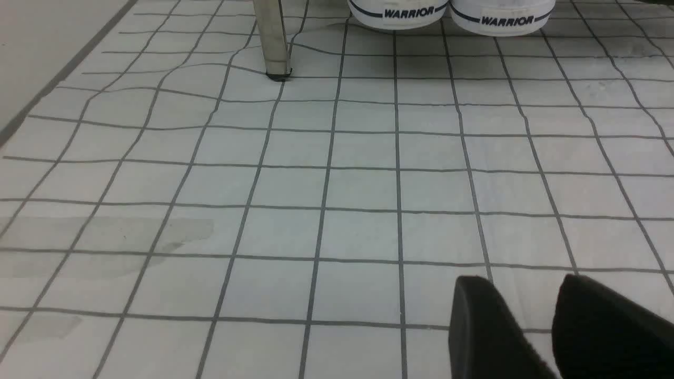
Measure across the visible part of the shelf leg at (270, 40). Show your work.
Real size: about 2.1 cm
Endpoints: (261, 42), (286, 37)
Size in pixels = sqrt((286 - 261)^2 + (42 - 37)^2) = 25 px
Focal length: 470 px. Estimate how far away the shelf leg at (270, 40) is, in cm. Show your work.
Distance = focal length * real size / size in pixels = 470 * 2.1 / 25 = 39.5 cm
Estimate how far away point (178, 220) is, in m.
0.296
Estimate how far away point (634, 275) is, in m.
0.260
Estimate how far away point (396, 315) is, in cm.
24.6
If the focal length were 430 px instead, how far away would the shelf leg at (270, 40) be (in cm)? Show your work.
Distance = focal length * real size / size in pixels = 430 * 2.1 / 25 = 36.1 cm
